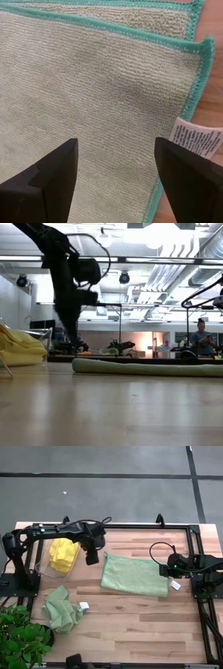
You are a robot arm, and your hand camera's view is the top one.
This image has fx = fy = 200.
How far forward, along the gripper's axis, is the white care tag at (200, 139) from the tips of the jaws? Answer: Around 1.5 centimetres
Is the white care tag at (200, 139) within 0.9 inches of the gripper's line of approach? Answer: No
